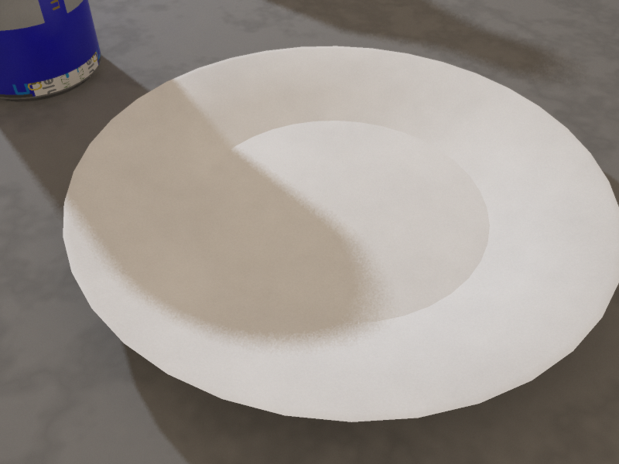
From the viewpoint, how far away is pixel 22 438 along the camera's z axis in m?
0.201

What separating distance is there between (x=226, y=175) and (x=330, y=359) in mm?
116

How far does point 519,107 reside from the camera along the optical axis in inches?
12.19

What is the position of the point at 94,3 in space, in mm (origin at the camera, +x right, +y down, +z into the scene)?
(-148, -157, 428)

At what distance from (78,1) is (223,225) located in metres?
0.158

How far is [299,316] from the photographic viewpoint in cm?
23.3

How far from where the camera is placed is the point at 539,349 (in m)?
0.206

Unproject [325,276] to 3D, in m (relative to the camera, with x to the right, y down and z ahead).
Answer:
(0.006, 0.018, 0.248)

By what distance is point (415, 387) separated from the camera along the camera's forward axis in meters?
0.197

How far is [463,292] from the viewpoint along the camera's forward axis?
241 millimetres

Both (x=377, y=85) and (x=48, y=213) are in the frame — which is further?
(x=377, y=85)

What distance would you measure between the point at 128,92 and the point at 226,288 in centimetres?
16.2

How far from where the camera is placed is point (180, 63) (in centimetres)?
37.2

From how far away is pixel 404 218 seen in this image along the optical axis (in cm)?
27.2

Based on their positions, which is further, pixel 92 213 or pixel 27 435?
pixel 92 213

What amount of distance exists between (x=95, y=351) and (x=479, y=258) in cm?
15.3

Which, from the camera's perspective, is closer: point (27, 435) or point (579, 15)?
point (27, 435)
